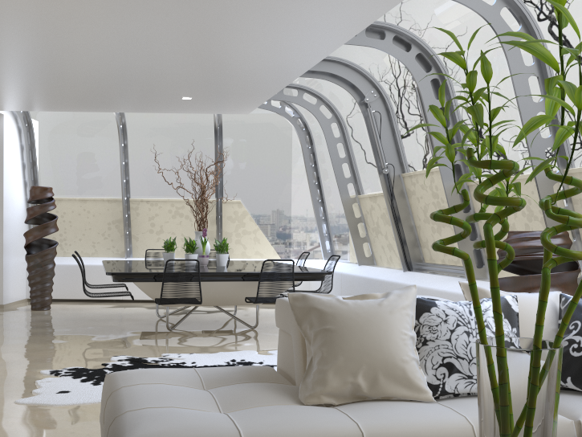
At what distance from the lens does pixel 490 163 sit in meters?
1.59

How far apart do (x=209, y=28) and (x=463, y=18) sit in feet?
7.35

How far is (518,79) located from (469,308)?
308 centimetres

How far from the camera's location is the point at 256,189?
470 inches

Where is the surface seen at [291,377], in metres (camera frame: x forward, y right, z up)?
(3.59, 0.00, -0.81)

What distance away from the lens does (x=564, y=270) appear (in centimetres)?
516

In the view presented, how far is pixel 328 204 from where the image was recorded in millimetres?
11786

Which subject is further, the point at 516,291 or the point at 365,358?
the point at 516,291

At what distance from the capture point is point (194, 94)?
8944mm

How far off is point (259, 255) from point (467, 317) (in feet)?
29.7

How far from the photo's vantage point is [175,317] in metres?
9.75

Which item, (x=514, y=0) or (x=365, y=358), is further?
(x=514, y=0)

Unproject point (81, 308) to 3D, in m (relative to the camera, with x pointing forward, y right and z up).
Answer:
(10.79, -3.20, -1.37)

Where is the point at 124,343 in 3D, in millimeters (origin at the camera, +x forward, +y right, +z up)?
(7474, -1768, -1322)

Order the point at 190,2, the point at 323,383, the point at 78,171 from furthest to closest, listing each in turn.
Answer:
the point at 78,171, the point at 190,2, the point at 323,383

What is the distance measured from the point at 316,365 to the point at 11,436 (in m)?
2.08

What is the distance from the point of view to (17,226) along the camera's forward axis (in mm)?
11202

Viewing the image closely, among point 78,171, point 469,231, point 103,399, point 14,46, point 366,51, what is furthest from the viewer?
point 78,171

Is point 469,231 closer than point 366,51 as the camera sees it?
Yes

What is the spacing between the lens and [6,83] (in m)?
8.38

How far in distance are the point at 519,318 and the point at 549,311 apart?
0.19 meters

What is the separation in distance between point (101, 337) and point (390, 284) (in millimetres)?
3418

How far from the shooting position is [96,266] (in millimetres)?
11624
